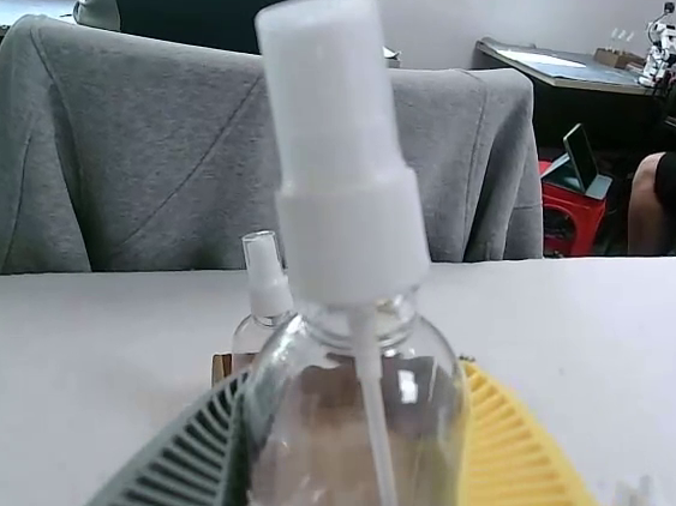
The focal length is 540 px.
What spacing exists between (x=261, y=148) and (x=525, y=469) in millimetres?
450

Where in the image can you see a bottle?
(353, 427)

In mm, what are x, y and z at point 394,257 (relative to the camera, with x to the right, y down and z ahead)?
(9, 1, 86)

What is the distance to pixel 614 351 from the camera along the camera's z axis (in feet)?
1.413

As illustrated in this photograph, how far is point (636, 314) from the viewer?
47.5 centimetres

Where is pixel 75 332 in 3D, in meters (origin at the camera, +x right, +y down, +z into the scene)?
(-0.201, 0.061, 0.415)

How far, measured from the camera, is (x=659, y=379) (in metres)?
0.407

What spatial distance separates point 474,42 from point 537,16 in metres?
0.281

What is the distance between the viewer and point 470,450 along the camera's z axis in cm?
9.1

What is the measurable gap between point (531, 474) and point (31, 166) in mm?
479

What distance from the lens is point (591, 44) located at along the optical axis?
2.413 m

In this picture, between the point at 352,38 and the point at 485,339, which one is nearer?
the point at 352,38

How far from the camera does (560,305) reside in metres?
0.481

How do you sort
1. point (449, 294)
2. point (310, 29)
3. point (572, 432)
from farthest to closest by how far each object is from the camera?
point (449, 294) → point (572, 432) → point (310, 29)

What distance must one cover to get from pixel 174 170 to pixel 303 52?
44.1 cm

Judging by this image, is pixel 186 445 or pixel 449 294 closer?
pixel 186 445

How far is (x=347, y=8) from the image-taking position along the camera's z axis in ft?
0.264

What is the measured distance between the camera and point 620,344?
1.439 ft
